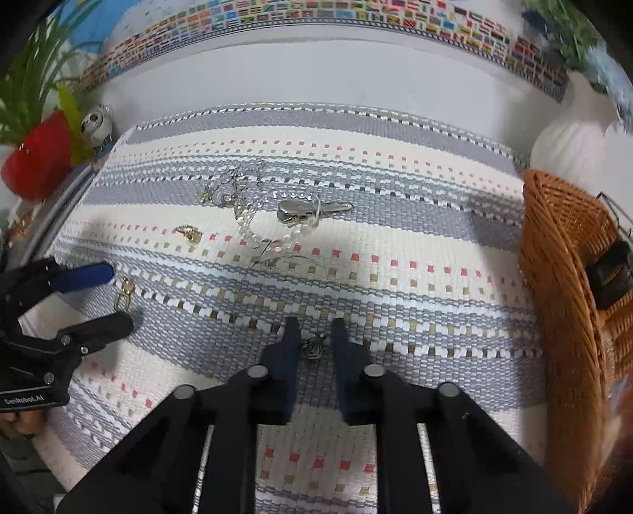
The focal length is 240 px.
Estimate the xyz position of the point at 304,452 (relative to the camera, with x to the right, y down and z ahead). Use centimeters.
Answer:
(-0.6, 9.5, 9.5)

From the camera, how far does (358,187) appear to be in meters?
0.192

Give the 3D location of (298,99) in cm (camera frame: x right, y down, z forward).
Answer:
(-2.3, -21.1, 26.2)

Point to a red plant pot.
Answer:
[36, 166]

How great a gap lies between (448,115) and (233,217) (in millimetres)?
285

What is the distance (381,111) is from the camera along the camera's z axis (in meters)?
0.244

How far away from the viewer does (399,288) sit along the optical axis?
5.64 inches

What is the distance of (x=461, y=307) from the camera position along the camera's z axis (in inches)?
5.27

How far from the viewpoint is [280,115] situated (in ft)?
0.815

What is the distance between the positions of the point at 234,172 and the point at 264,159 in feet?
0.103

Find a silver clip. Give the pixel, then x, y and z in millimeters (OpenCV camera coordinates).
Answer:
[309,209], at (-5, -40, 179)

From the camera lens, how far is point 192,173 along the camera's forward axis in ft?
0.699

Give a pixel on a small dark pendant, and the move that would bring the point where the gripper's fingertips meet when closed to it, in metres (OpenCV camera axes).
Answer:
(315,347), offset (-0.001, 0.009, -0.003)

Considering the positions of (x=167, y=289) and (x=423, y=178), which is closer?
(x=167, y=289)

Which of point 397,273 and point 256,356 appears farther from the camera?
point 397,273

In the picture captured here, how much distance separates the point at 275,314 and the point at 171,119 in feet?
1.136

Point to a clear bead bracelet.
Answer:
(273, 233)

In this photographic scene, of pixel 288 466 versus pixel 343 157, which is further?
pixel 343 157

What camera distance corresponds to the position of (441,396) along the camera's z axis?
6.4 cm

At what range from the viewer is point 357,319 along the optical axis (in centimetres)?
13.4

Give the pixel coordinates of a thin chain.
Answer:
(264, 251)

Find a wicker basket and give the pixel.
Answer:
(562, 276)

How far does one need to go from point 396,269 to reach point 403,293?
0.056 feet
